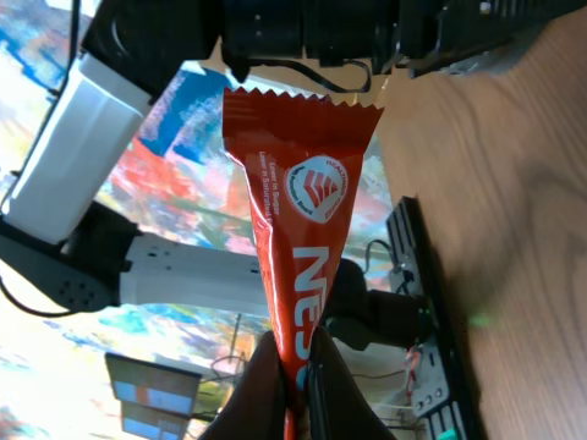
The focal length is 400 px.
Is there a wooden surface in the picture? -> Yes, there is a brown surface with a wood grain.
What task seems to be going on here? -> Holding up or moving a small packet
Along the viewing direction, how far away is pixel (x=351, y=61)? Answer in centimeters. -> 26.4
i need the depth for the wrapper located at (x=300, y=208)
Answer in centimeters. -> 8.1
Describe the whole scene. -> A dark gripper holds a slim red packet with white print up in front of the camera. Behind it are white and black robot arm parts with cables, next to a wood-grained surface. A brightly coloured, paint-like pattern fills much of the background.
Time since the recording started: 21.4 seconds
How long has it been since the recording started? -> 21.4 seconds
